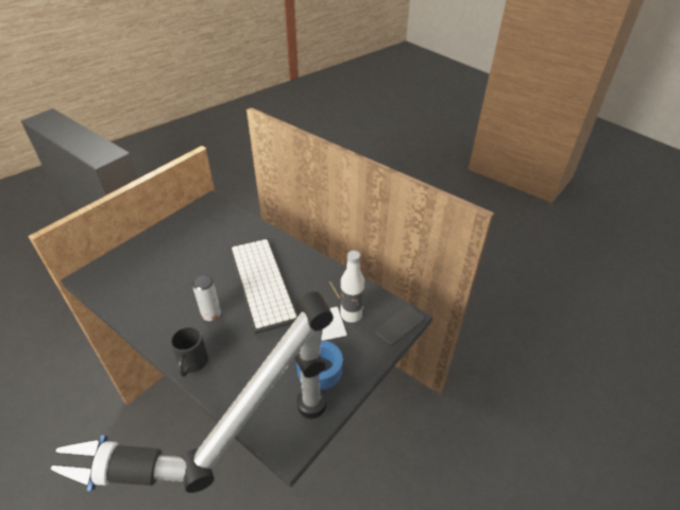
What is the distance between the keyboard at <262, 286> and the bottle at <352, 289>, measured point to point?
approx. 31 cm

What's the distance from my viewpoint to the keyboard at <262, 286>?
approx. 144 cm

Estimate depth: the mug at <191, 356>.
approx. 120 cm

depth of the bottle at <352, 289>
approx. 127 cm

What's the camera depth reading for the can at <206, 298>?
approx. 130 cm

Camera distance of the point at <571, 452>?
approx. 184 cm

